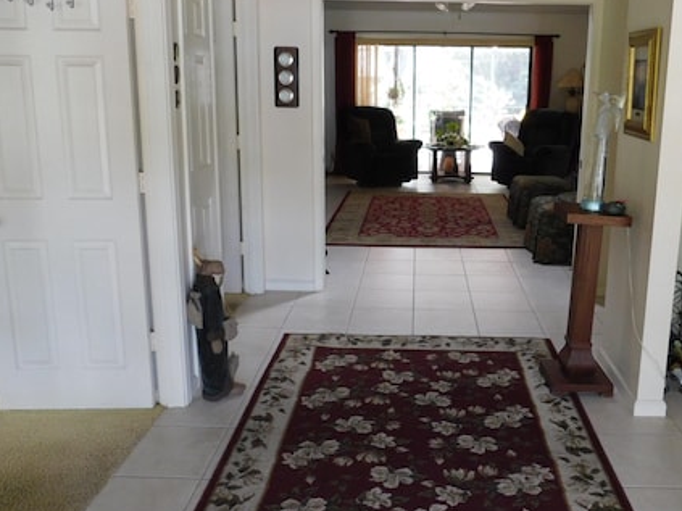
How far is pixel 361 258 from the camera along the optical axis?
5952 mm

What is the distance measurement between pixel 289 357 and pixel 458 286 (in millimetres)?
1705

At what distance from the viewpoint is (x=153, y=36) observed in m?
3.02

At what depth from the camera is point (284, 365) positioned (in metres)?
3.89

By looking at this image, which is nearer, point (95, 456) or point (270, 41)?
point (95, 456)

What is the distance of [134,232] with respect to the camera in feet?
10.5

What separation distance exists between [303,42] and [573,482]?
10.6 ft

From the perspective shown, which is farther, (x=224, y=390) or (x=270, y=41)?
(x=270, y=41)

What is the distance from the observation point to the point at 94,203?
10.4 feet

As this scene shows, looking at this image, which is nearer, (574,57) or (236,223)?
(236,223)

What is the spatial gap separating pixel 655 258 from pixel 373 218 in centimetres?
457

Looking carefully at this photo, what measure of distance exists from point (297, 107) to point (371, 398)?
7.23 feet

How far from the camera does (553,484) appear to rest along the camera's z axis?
8.92ft

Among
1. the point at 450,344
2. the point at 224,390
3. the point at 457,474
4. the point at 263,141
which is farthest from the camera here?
the point at 263,141

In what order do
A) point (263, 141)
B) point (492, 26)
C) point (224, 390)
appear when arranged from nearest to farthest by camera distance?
point (224, 390) → point (263, 141) → point (492, 26)

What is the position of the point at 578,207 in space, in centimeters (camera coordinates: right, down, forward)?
(116, -23, 337)

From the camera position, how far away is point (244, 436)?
10.4 feet

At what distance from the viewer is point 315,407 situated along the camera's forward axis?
3.40 meters

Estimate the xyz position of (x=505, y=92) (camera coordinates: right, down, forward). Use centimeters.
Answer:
(253, -251, 1064)

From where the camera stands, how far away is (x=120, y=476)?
288 centimetres

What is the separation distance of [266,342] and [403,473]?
5.21 ft

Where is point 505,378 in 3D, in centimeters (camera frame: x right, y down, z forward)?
(86, 64, 365)

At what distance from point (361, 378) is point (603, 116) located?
1.77 meters
